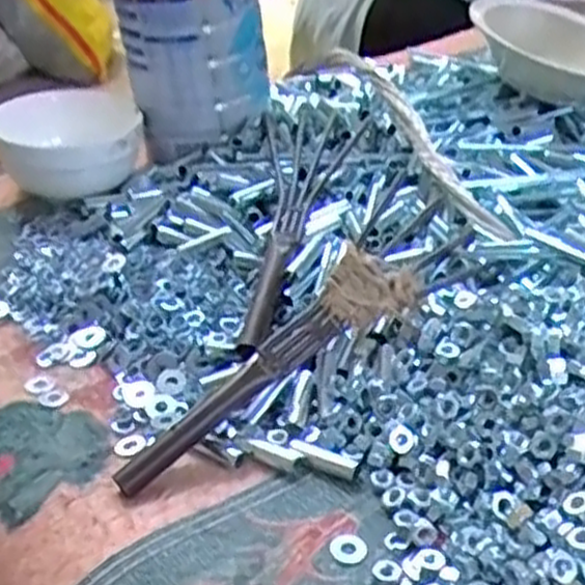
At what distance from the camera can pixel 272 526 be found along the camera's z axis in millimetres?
432

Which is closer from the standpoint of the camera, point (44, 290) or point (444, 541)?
point (444, 541)

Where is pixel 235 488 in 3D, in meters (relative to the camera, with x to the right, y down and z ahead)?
(-0.031, 0.109, 0.459)

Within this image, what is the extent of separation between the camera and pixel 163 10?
2.270 ft

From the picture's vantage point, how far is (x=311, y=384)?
1.668 ft

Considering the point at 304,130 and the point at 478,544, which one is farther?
the point at 304,130

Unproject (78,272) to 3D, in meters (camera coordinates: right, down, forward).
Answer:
(-0.160, -0.015, 0.628)

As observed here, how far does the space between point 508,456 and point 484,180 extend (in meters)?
0.30

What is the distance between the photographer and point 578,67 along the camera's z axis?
78.2 centimetres

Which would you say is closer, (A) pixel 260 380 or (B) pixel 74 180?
(A) pixel 260 380

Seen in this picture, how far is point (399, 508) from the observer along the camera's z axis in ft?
1.43

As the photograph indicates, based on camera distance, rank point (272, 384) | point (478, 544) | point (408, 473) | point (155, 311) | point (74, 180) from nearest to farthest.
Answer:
1. point (478, 544)
2. point (408, 473)
3. point (272, 384)
4. point (155, 311)
5. point (74, 180)

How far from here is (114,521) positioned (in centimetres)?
43.4

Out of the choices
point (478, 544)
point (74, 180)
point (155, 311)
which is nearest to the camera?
point (478, 544)

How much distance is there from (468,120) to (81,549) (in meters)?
0.52

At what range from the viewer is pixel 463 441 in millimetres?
440

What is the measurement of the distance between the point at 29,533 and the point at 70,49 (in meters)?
2.58

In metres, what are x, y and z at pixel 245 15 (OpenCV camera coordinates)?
(-0.041, -0.241, 0.739)

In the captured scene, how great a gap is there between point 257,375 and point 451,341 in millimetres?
115

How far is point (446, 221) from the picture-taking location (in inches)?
25.45

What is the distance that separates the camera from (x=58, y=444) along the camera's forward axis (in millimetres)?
489

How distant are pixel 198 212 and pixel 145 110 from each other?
0.558 ft

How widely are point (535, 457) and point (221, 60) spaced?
45.9cm
